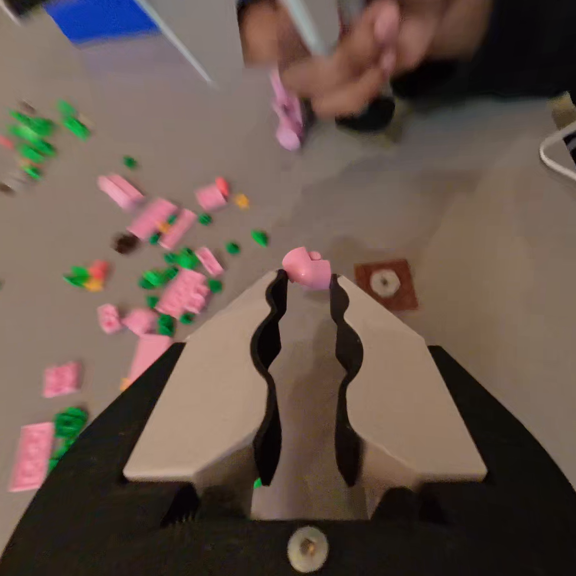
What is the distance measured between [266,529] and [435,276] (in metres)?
0.18

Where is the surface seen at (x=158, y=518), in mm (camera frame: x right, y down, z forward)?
(-21, 38, 56)

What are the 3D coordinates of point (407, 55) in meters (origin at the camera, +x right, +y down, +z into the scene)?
(0.060, -0.113, 0.176)

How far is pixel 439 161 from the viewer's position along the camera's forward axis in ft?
0.80

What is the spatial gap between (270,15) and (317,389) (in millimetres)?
167

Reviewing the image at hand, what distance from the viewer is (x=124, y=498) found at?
6.0 centimetres

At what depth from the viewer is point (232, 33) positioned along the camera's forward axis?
0.15 m

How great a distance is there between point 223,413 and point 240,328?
3.0 centimetres

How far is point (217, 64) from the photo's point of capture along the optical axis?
14.7 cm

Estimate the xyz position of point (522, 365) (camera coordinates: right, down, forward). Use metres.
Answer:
(0.122, 0.041, 0.168)

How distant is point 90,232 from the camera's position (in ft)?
0.86

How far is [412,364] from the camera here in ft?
0.28

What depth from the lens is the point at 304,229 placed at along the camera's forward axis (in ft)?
0.77

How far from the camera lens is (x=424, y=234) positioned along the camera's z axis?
0.22m

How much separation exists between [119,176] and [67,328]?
12.0cm

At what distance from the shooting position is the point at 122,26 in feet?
1.26
